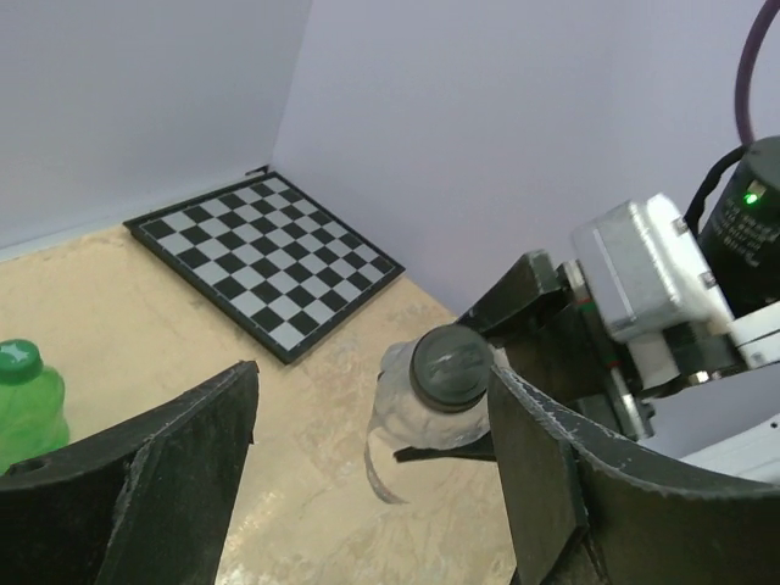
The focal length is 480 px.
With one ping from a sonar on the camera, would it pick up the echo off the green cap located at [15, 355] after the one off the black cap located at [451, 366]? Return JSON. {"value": "yes"}
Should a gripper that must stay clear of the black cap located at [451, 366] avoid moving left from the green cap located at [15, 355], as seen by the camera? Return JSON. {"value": "no"}
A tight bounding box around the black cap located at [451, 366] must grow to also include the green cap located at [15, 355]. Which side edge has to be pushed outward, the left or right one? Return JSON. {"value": "left"}
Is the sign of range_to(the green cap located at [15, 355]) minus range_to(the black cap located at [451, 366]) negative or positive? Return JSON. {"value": "positive"}
